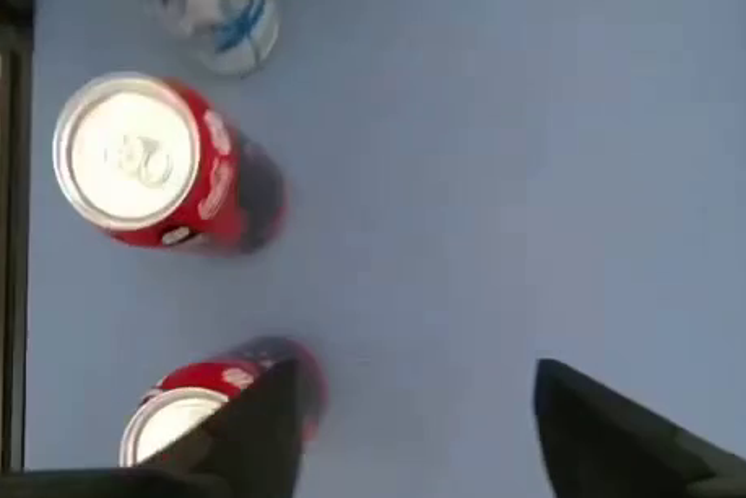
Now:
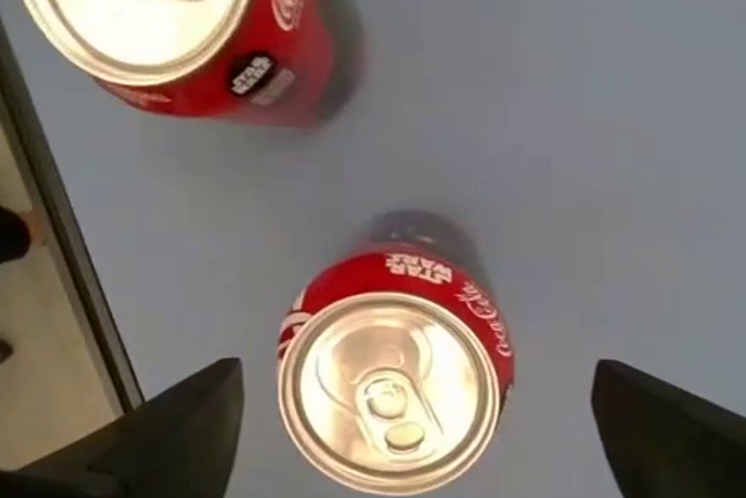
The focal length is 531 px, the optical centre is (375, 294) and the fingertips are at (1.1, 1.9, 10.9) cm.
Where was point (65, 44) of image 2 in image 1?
[73, 191]
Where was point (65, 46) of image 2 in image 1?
[73, 192]
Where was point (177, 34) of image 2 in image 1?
[139, 204]
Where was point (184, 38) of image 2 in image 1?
[142, 206]
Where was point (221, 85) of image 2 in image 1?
[156, 238]
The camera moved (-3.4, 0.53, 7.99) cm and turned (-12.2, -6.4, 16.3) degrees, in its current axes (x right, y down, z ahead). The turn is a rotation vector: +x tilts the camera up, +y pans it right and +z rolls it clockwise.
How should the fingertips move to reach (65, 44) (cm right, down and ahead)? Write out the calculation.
Same point in image 1: (73, 191)
Lens distortion: small
With the camera's turn undone = (73, 191) rotated by (12.2, 6.4, -16.3) degrees = (103, 161)
Parallax in y = 161 − 44 = 117 px
Pixels from centre = 161 − 294 = -133 px
Depth = (focal length × move down − pixels from centre × move ahead) / parallax = (531 × 0.53 − (-133) × 7.99) / 117 = (281.43 − (-1062.67)) / 117 = 1344.1 / 117 = 11.5 cm
Right of the camera = (x − centre x) × depth / focal length = (65 − 375) × 11.5 / 531 = -6.7 cm
Down from the camera = (y − centre y) × depth / focal length = (44 − 294) × 11.5 / 531 = -5.4 cm
From the fingertips = (right, down, depth) − fingertips = (-6.7, -5.4, 11.5) − (1.1, 1.9, 10.9) = (-7.8, -7.3, 0.6) cm
Between the fingers? no
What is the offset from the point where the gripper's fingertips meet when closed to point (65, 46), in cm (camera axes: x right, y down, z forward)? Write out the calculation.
Same point in image 1: (73, 192)
Lens distortion: small
With the camera's turn undone = (73, 192) rotated by (12.2, 6.4, -16.3) degrees = (103, 162)
Parallax in y = 162 − 46 = 116 px
Pixels from centre = 162 − 294 = -132 px
Depth = (focal length × move down − pixels from centre × move ahead) / parallax = (531 × 0.53 − (-132) × 7.99) / 116 = (281.43 − (-1054.68)) / 116 = 1336.11 / 116 = 11.5 cm
Right of the camera = (x − centre x) × depth / focal length = (65 − 375) × 11.5 / 531 = -6.7 cm
Down from the camera = (y − centre y) × depth / focal length = (46 − 294) × 11.5 / 531 = -5.4 cm
From the fingertips = (right, down, depth) − fingertips = (-6.7, -5.4, 11.5) − (1.1, 1.9, 10.9) = (-7.8, -7.3, 0.6) cm
Between the fingers? no
